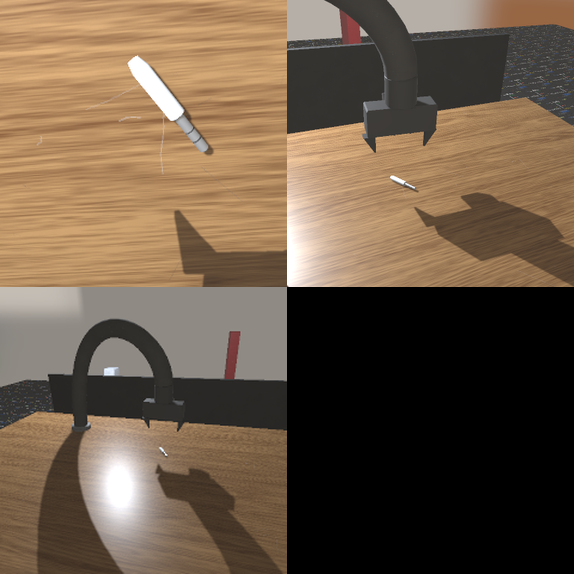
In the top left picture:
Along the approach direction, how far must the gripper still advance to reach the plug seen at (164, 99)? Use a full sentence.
The along-axis distance from the fingertips to the plug seen at (164, 99) works out to 82 mm.
